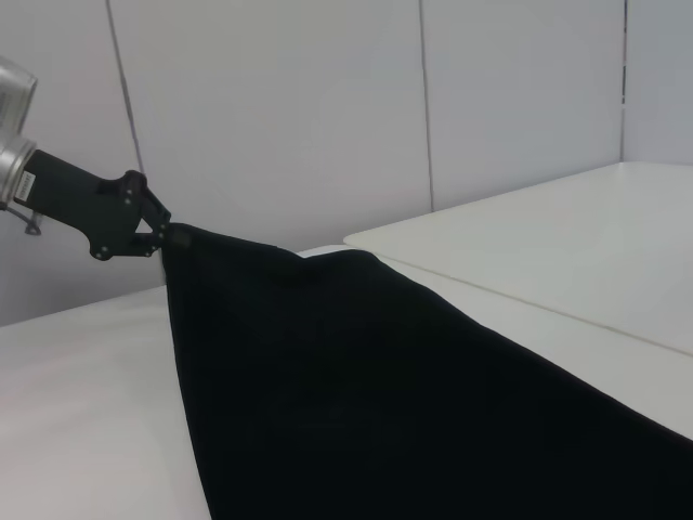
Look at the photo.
The distance between the lens and pixel (222, 471) is 37.1 centimetres.
The depth of pixel (603, 107) is 109.0 centimetres.
Pixel (121, 303) is at a depth of 69.4 centimetres.
Pixel (428, 491) lies at roughly 33.8 centimetres from the camera.
The distance separating pixel (425, 334) and pixel (298, 166) is roughly 40.3 centimetres.
The distance separating pixel (222, 471) and pixel (428, 491) is roughly 11.7 centimetres.
Between pixel (298, 166) and pixel (425, 334), the one that lies farther from the camera is pixel (298, 166).
From the viewpoint of this photo, pixel (292, 218) is 86.3 centimetres away.
